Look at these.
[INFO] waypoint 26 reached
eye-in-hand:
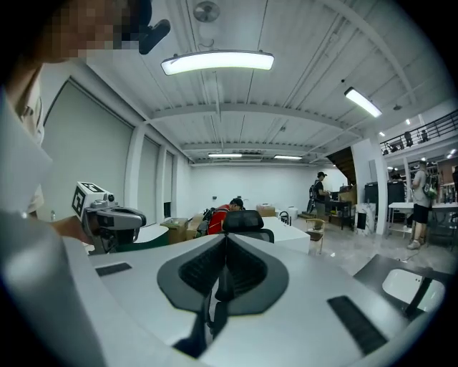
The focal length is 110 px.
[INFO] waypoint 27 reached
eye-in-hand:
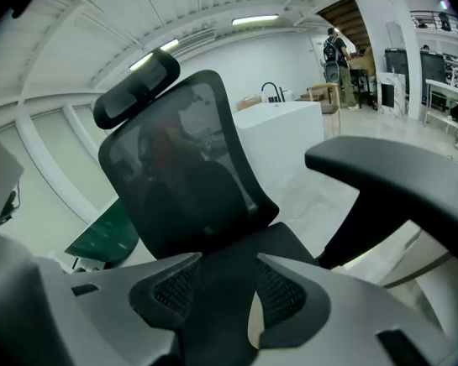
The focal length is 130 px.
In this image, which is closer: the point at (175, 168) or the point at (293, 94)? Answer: the point at (175, 168)
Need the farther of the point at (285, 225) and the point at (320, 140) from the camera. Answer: the point at (320, 140)
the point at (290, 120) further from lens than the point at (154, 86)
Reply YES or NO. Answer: YES
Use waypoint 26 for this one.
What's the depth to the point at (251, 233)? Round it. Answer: 90 centimetres
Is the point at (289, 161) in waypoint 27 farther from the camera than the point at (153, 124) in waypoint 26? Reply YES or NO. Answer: NO
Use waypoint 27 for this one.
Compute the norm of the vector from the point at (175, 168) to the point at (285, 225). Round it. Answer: 40 centimetres
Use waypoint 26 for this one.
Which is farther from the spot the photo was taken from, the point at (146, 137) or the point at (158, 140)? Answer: the point at (158, 140)
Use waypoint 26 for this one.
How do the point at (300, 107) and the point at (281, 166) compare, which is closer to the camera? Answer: the point at (300, 107)
